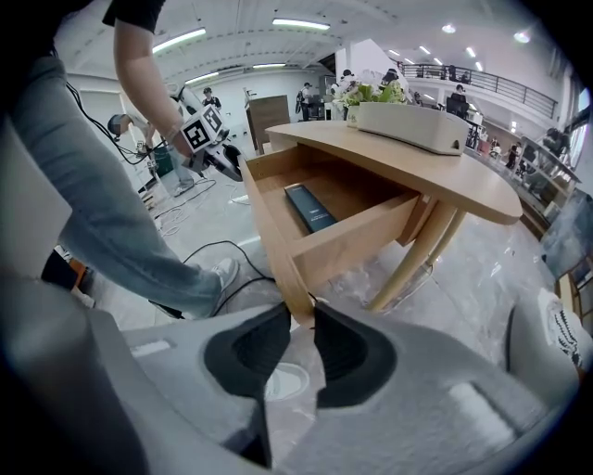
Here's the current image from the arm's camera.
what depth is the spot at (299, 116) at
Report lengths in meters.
4.911 m
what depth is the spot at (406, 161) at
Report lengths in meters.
0.148 m
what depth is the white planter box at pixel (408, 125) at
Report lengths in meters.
0.216 m
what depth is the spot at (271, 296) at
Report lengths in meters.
0.498 m
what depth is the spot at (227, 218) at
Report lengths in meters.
0.881 m
